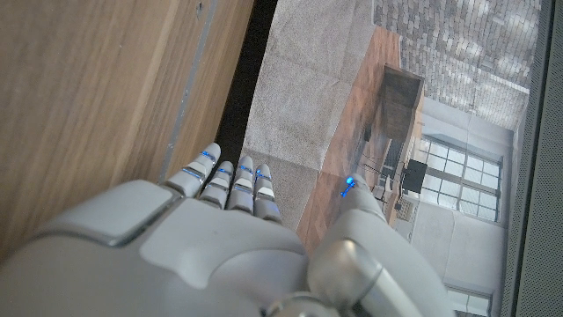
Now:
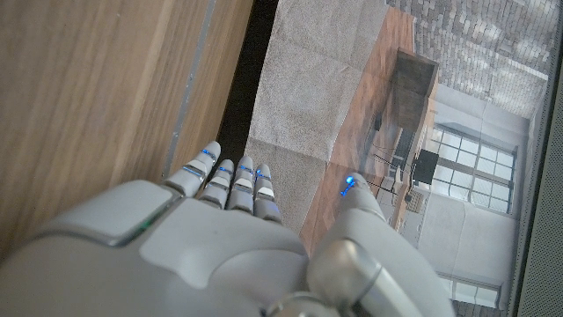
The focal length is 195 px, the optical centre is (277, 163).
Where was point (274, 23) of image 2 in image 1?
[268, 41]
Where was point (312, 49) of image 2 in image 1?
[304, 65]
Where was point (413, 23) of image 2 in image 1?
[398, 41]
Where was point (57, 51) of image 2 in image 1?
[68, 81]
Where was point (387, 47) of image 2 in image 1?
[375, 63]
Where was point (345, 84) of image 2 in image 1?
[335, 97]
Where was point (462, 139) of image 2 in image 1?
[449, 150]
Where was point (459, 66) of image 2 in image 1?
[444, 81]
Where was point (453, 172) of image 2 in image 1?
[441, 181]
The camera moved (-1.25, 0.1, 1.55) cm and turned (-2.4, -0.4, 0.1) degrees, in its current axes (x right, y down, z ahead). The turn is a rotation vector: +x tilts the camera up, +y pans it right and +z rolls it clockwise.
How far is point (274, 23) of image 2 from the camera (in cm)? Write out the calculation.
In image 1: (268, 41)
Lens distortion: small, but non-square pixels can throw off triangulation
Estimated depth ≈ 43.8 cm
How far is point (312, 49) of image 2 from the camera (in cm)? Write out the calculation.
In image 1: (304, 65)
Lens distortion: small, but non-square pixels can throw off triangulation
Estimated depth ≈ 45.1 cm
